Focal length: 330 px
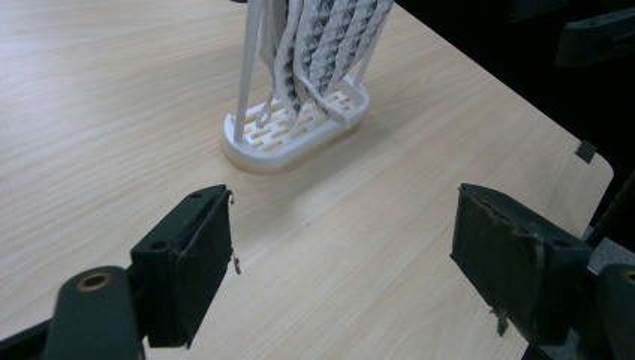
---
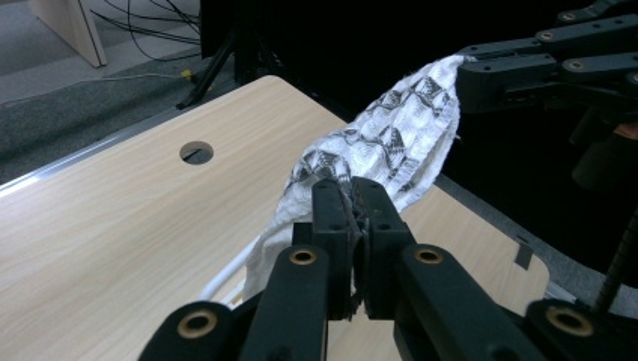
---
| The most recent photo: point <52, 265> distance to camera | 35.8 cm |
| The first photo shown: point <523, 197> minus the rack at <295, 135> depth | 5.2 cm |
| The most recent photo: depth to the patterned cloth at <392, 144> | 13.2 cm |
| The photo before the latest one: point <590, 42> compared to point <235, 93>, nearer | Point <590, 42> |
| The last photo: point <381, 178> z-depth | 12.6 cm |
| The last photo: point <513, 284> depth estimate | 46.4 cm |
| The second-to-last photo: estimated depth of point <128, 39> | 34.6 cm |
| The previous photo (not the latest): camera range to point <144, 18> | 37.1 cm |
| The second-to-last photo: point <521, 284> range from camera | 6.9 cm |
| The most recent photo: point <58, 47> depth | 149.9 cm |
